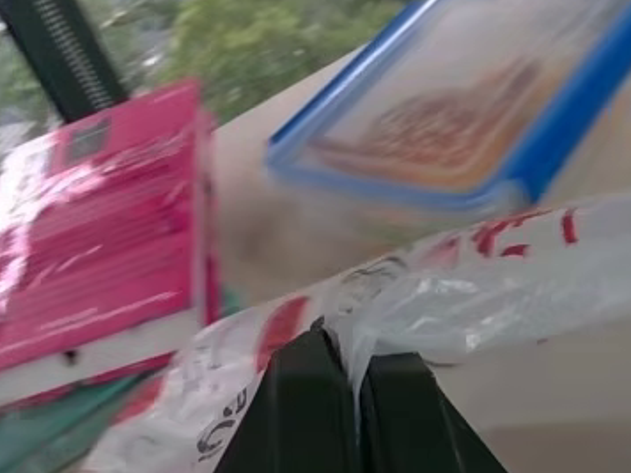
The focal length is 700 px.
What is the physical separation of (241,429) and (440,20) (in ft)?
1.100

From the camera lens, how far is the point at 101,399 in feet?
0.946

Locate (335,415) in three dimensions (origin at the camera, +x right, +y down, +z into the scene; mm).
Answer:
(2, 18, 71)

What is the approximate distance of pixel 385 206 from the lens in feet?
0.887

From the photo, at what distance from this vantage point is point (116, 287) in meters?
0.291

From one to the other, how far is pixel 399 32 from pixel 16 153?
0.229m

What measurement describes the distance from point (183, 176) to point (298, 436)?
0.283m

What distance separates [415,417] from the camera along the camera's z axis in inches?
2.83

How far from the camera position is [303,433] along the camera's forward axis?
6.8 centimetres

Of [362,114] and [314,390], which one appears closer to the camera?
[314,390]

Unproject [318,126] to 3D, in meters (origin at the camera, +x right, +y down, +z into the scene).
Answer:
(0.001, -0.050, 0.329)

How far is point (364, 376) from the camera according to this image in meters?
0.081

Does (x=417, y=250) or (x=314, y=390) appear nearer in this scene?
(x=314, y=390)

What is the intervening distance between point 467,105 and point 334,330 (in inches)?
9.02

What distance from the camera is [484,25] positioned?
0.353m

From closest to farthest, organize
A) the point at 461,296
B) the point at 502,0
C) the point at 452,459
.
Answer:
the point at 452,459
the point at 461,296
the point at 502,0

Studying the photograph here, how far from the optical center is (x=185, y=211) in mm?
318

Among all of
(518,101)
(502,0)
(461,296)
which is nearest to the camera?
(461,296)

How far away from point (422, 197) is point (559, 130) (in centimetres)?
5.6

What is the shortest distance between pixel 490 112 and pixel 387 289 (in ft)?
0.675

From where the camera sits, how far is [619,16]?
0.308m

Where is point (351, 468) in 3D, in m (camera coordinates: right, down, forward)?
(0.004, 0.022, 0.066)

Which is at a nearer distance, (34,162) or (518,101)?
(518,101)
